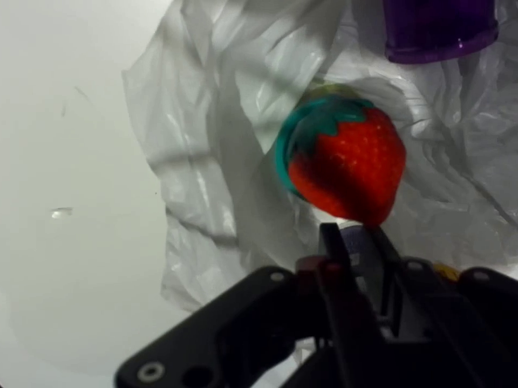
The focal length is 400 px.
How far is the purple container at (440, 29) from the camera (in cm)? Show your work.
Real span: about 4.5 cm
Edge pixels: (385, 32), (498, 32)
Span in pixels = 498 - 385 = 113 px
Depth = focal length * real span / span in pixels = 400 * 4.5 / 113 = 15.9 cm
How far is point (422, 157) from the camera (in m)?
0.213
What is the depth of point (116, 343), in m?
0.319
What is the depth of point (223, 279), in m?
0.163
